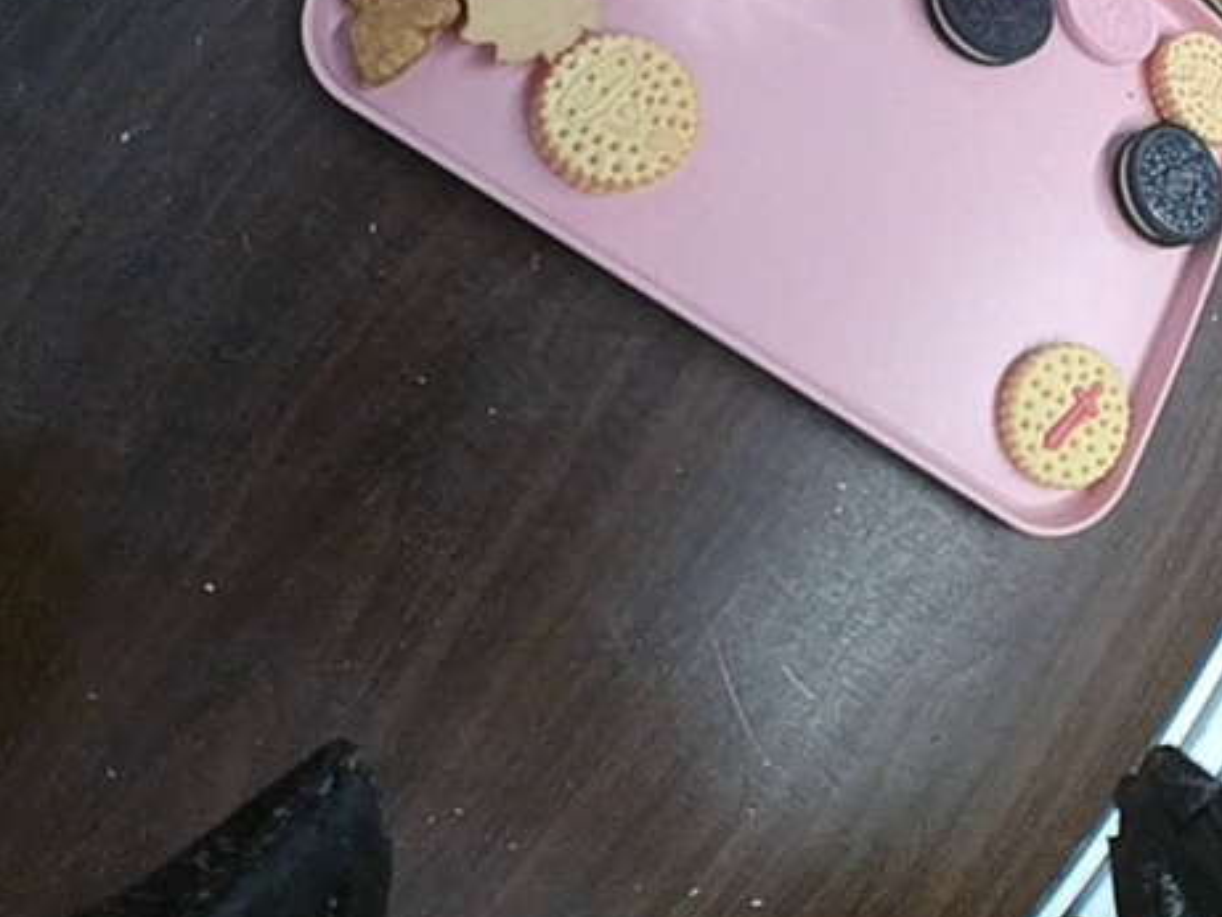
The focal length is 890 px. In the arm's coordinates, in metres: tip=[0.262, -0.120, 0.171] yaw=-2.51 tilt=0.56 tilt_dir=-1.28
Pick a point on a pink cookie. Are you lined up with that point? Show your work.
Pink cookie: at (1109, 22)
Where the gripper would land: (633, 586)
Gap right in the picture ≈ 0.170 m
Gap up in the picture ≈ 0.197 m
Picture right, in the arm's axes = (cos(yaw), sin(yaw)) = (cos(-2.51), sin(-2.51)) = (-0.807, -0.590)
Picture up, in the arm's axes = (-sin(yaw), cos(yaw)) = (0.590, -0.807)
Move = gap right · picture right + gap up · picture up = 0.170 · (-0.807, -0.590) + 0.197 · (0.590, -0.807) = (-0.021, -0.259) m
New position = tip + move = (0.262, -0.120) + (-0.021, -0.259) = (0.241, -0.379) m
Distance to move = √((-0.021)² + (-0.259)²) = 0.260 m
Lined up (within 0.02 m)? 0.260 ≥ 0.02, so no
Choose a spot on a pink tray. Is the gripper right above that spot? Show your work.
Pink tray: at (886, 221)
Where the gripper would land: (633, 586)
Gap right in the picture ≈ 0.078 m
Gap up in the picture ≈ 0.113 m
Picture right, in the arm's axes = (cos(yaw), sin(yaw)) = (cos(-2.51), sin(-2.51)) = (-0.807, -0.590)
Picture up, in the arm's axes = (-sin(yaw), cos(yaw)) = (0.590, -0.807)
Move = gap right · picture right + gap up · picture up = 0.078 · (-0.807, -0.590) + 0.113 · (0.590, -0.807) = (0.004, -0.137) m
New position = tip + move = (0.262, -0.120) + (0.004, -0.137) = (0.266, -0.257) m
Distance to move = √(0.004² + (-0.137)²) = 0.137 m
Lined up (within 0.02 m)? 0.137 ≥ 0.02, so no
